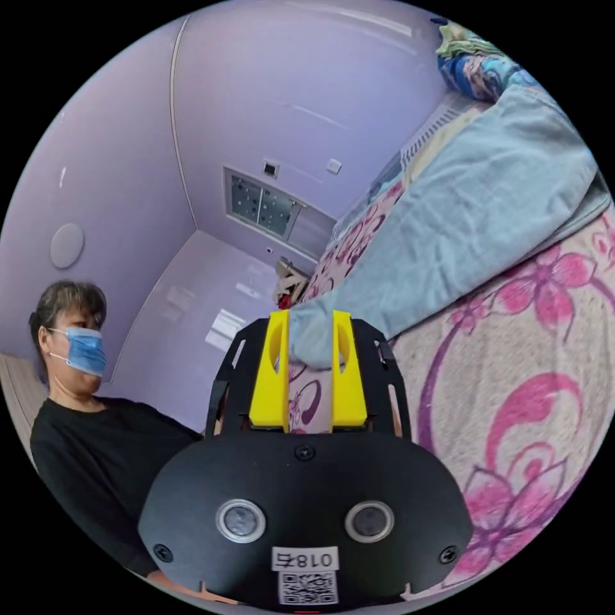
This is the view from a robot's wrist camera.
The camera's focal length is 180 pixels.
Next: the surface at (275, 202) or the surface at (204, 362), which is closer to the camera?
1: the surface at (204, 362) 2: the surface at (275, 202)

2

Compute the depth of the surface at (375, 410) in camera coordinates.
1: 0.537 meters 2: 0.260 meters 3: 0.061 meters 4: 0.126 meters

3

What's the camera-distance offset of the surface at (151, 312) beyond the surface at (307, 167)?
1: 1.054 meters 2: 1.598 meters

1

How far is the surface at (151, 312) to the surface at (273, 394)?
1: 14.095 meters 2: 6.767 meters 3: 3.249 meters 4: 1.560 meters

3

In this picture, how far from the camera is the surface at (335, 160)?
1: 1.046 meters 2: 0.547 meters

1

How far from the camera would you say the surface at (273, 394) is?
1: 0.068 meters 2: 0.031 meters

1

